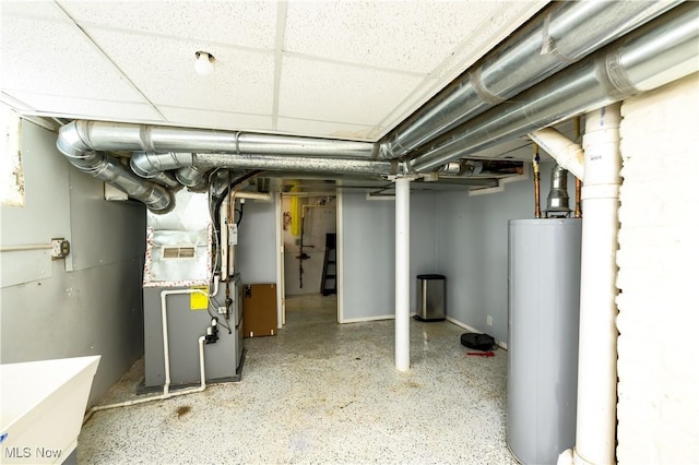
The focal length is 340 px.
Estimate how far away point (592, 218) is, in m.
1.488
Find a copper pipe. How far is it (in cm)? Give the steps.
Pixel: (577, 179)
Edges: (577, 117), (579, 217)
Apparent size = √((579 − 577)² + (217 − 117)²) = 100 px
True size ≈ 54.0 cm
Distance from the camera = focal length × true size / apparent size = 340 × 54.0 / 100 = 183.6 cm
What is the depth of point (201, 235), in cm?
266.4
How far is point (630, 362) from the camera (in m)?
1.390
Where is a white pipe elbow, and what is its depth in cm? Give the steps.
Pixel: (560, 150)
Edges: (537, 130), (583, 169)
Apparent size = √((583 − 537)² + (169 − 130)²) = 60 px
True size ≈ 29.5 cm
Distance from the camera = focal length × true size / apparent size = 340 × 29.5 / 60 = 167.2 cm
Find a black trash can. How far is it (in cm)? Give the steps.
Pixel: (431, 297)
Edges: (430, 320), (431, 274)
Apparent size = √((431 − 430)² + (320 − 274)²) = 46 px
True size ≈ 56.2 cm
Distance from the camera = focal length × true size / apparent size = 340 × 56.2 / 46 = 415.4 cm
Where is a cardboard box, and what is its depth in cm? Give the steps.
Pixel: (259, 310)
Edges: (257, 336), (259, 284)
Apparent size = √((259 − 257)² + (336 − 284)²) = 52 px
True size ≈ 57.5 cm
Distance from the camera = focal length × true size / apparent size = 340 × 57.5 / 52 = 376.0 cm
